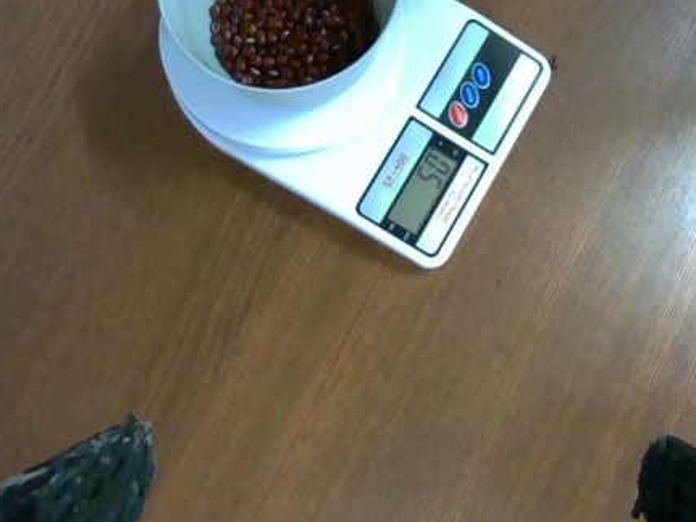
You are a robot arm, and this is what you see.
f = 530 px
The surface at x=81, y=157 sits 13.9 inches from the camera.
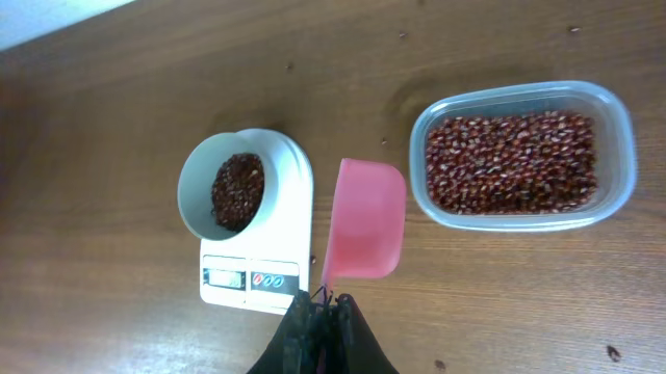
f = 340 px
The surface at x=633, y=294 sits 11.4 inches from the camera.
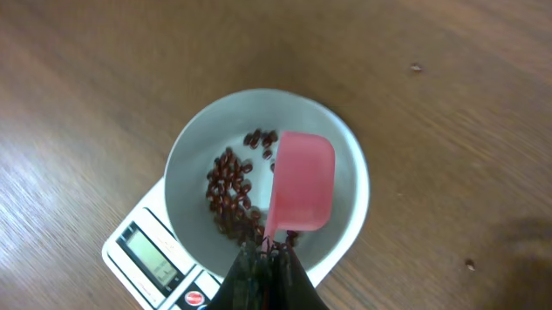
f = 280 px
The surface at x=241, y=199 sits 8.3 inches from the camera.
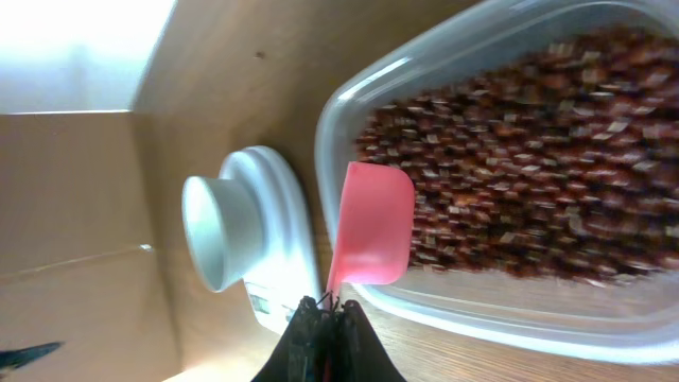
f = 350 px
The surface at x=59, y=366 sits 35.0 inches from the camera.
